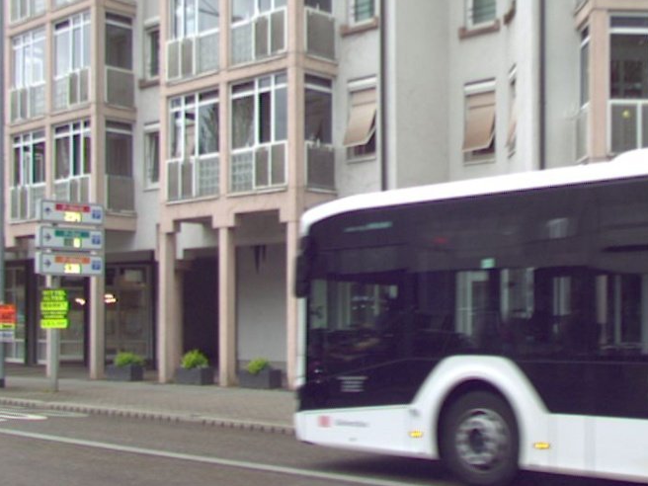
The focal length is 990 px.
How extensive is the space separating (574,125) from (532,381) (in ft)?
32.7

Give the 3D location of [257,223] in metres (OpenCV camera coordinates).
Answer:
(-1.53, -0.41, 23.30)

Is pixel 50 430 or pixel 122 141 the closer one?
pixel 50 430

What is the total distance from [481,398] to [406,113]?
40.4 feet

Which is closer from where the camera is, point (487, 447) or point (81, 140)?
point (487, 447)

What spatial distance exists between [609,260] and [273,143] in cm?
1388

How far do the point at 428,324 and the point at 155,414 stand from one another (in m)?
9.76

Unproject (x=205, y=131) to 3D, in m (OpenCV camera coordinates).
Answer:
(-2.88, -2.64, 24.76)

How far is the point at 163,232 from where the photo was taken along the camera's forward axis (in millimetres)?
23758

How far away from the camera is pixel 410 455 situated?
9.60 meters

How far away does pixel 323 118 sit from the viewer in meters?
24.4

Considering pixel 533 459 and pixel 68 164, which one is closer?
pixel 533 459

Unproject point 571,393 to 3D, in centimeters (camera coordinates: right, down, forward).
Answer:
(214, 126, 835)

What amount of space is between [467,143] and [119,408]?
9.03 meters

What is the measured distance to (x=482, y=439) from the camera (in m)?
9.11

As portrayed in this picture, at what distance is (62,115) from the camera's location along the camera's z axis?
27336 mm

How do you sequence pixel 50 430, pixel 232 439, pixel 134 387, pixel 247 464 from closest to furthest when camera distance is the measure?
pixel 247 464 < pixel 232 439 < pixel 50 430 < pixel 134 387

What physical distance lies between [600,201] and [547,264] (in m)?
3.27

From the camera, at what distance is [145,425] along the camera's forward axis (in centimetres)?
1761

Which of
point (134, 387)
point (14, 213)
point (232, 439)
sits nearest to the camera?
point (232, 439)

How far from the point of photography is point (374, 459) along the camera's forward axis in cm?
1177

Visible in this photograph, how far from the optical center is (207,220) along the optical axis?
22.5 m

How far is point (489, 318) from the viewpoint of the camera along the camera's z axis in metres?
9.95
